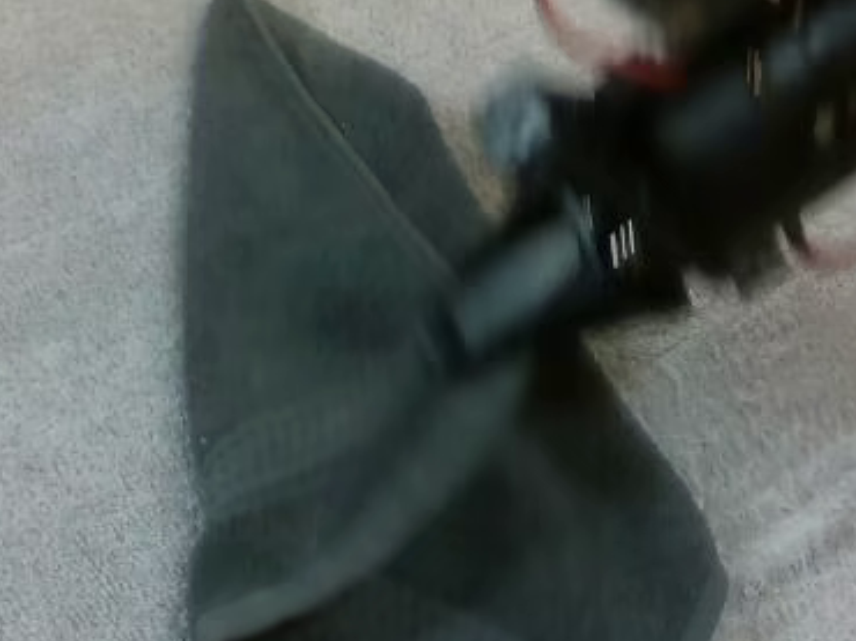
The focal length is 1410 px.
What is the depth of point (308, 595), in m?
0.410
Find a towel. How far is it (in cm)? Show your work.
Location: (456, 593)
Edge pixels: (192, 440), (640, 431)
Span in the image = sqrt((640 - 192)^2 + (440 - 431)^2) = 448 px
True span ≈ 14.4 cm
Distance = focal length * true span / span in the image = 1410 * 14.4 / 448 = 45.3 cm
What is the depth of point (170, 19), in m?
0.520
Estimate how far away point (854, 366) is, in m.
0.500
